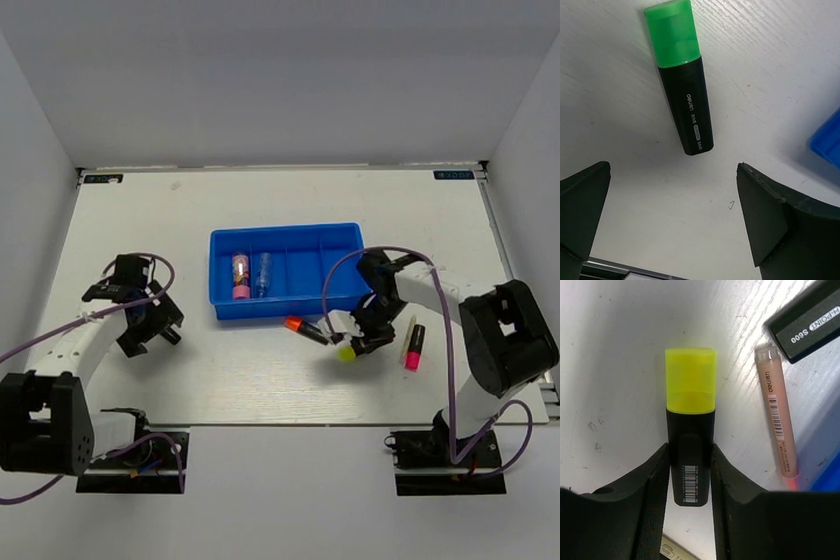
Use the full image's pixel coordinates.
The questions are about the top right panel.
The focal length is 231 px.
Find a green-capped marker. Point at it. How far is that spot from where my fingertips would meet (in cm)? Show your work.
Where the fingertips would meet: pixel (672, 167), depth ≈ 14.9 cm
Green-capped marker: pixel (679, 81), depth ≈ 14.2 cm
Ahead = object depth − fingertip depth = 14.2 − 14.9 = -0.7 cm
Right of the fingertips ≈ 0.5 cm
Down from the fingertips ≈ -5.4 cm
Distance = √(ahead² + right² + down²) = √((-0.7)² + 0.5² + (-5.4)²) = 5.5 cm
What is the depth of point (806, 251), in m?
0.065
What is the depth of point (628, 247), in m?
0.252
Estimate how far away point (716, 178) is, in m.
0.213
